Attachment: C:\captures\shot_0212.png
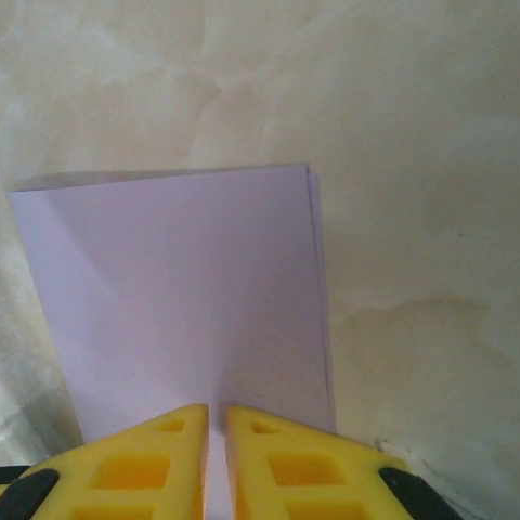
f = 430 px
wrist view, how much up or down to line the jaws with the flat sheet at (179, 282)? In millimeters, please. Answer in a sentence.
The TCP, moving up or down in the tool frame to center on the flat sheet at (179, 282), needs to go 31 millimetres up.
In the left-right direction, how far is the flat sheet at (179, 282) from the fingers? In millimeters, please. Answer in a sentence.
Measured left/right from the fingertips, the flat sheet at (179, 282) sits 9 millimetres to the left.
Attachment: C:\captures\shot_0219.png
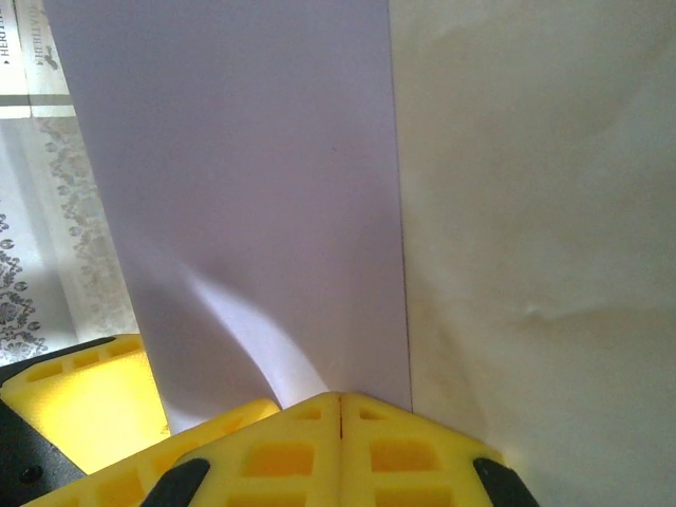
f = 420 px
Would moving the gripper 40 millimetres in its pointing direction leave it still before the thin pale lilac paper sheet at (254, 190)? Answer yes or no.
no
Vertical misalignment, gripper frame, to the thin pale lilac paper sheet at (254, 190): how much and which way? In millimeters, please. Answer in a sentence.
In the gripper's frame, the thin pale lilac paper sheet at (254, 190) sits relative to its pointing line, up or down, at 47 millimetres up.
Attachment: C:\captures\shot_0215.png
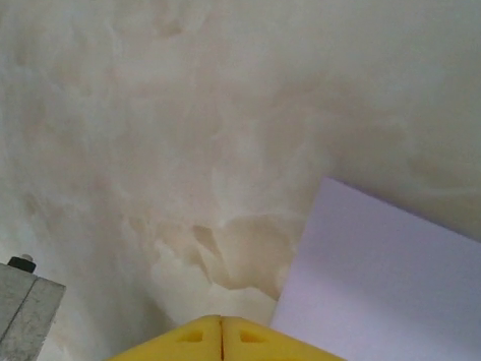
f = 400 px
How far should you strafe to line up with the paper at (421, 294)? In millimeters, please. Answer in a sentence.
I need to move sideways to line up with the paper at (421, 294), and the move is 48 millimetres to the right.
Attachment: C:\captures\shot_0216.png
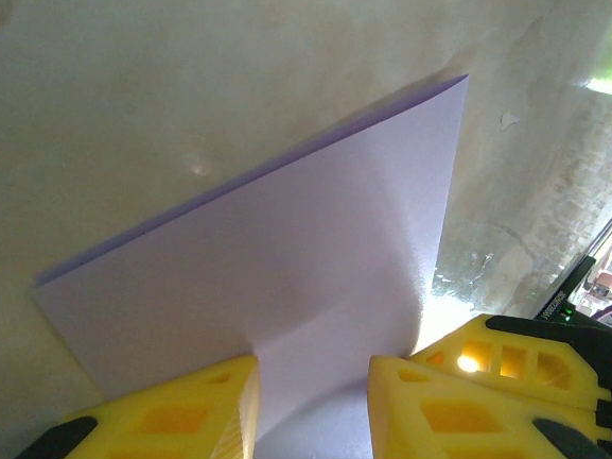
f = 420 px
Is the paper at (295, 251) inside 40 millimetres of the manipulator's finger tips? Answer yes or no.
yes
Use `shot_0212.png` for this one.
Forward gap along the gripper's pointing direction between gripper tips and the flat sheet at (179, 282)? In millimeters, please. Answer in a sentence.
Looking down the gripper's axis, the fingertips are behind the flat sheet at (179, 282) by 9 millimetres.
